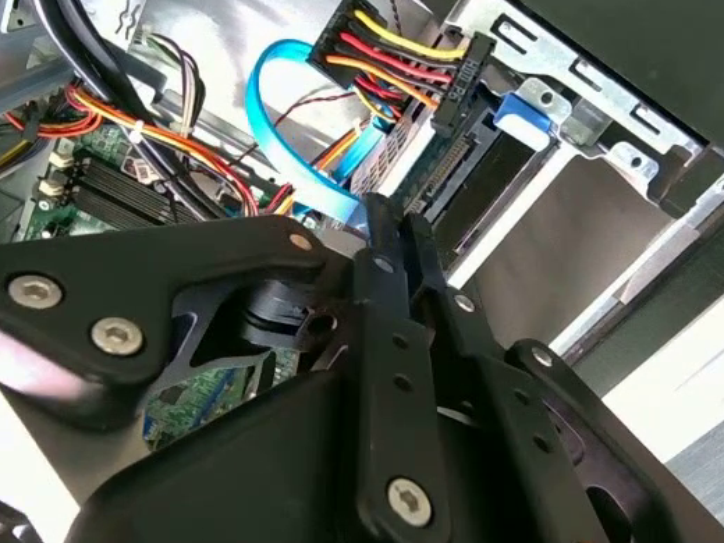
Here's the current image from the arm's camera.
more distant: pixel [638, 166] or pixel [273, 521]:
pixel [638, 166]
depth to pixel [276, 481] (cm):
6.6
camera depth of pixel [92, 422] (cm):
6.8
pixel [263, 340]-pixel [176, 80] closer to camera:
pixel [263, 340]
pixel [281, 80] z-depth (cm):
31.3
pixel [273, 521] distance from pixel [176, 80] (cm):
29.8
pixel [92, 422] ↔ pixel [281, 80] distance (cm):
27.7
